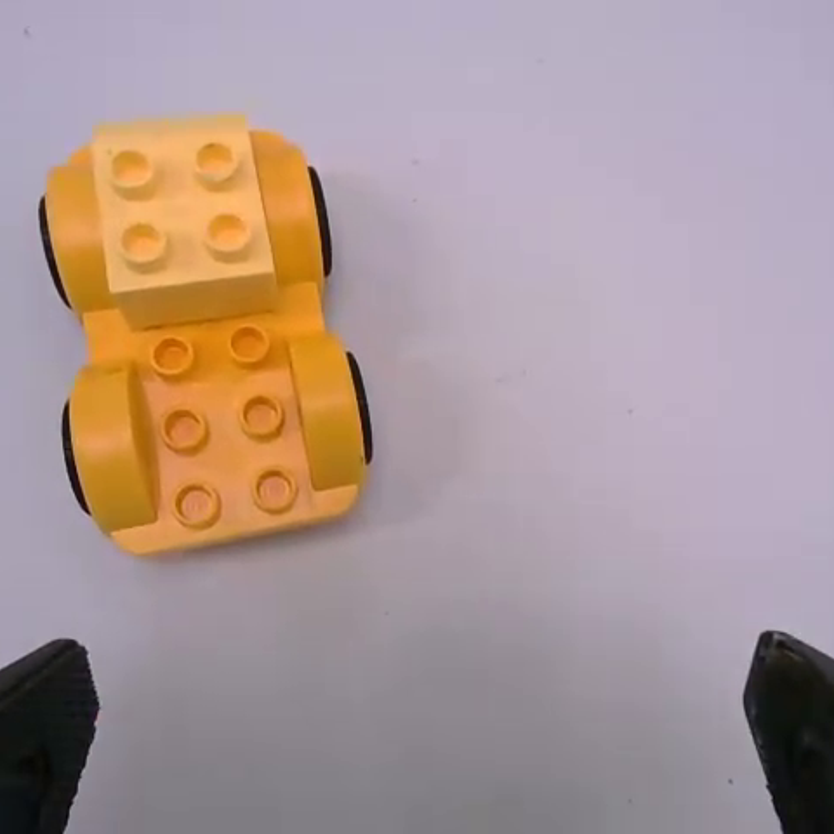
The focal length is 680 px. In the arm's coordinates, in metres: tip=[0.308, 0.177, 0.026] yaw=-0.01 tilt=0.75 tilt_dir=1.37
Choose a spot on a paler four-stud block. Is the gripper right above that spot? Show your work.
Paler four-stud block: at (188, 225)
Spot straight below the gripper: (370, 654)
Error right in the image ≈ -0.042 m
Error up in the image ≈ 0.084 m
Image right, in the arm's axes = (cos(yaw), sin(yaw)) = (cos(-0.01), sin(-0.01)) = (1.000, -0.010)
Image up, in the arm's axes = (-sin(yaw), cos(yaw)) = (0.010, 1.000)
Move = error right × image right + error up × image up = -0.042 × (1.000, -0.010) + 0.084 × (0.010, 1.000) = (-0.041, 0.084) m
Target = tip + move = (0.308, 0.177) + (-0.041, 0.084) = (0.267, 0.261) m
Distance to move = √((-0.041)² + 0.084²) = 0.093 m
Lined up (within 0.02 m)? 0.093 ≥ 0.02, so no
